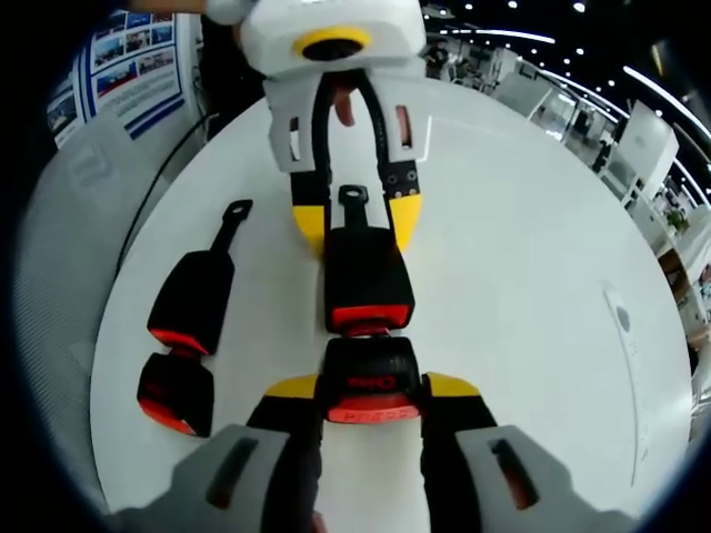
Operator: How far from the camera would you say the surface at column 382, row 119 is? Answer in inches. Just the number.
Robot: 4.3
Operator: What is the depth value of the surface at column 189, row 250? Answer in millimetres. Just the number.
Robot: 179
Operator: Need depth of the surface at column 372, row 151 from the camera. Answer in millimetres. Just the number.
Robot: 295
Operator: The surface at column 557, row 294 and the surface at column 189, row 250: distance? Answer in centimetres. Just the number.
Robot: 36.3
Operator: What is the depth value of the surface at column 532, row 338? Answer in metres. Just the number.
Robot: 0.150
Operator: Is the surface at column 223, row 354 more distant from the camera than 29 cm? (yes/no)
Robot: no
